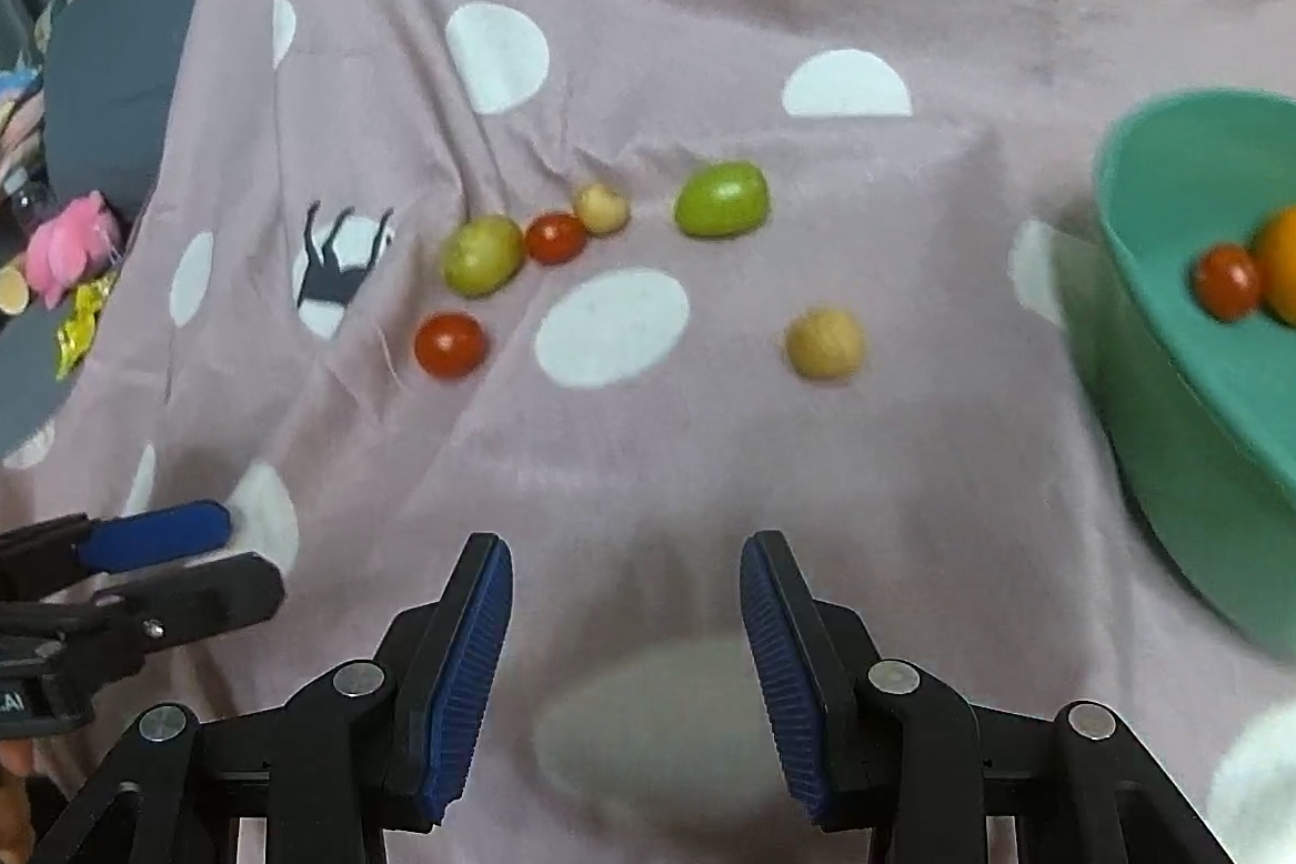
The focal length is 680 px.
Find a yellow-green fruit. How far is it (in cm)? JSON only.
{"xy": [483, 250], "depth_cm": 32.2}
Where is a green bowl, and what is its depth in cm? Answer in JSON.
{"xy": [1212, 481], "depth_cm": 10.7}
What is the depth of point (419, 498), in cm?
24.8
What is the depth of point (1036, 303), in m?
0.185
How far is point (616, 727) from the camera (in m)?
0.148
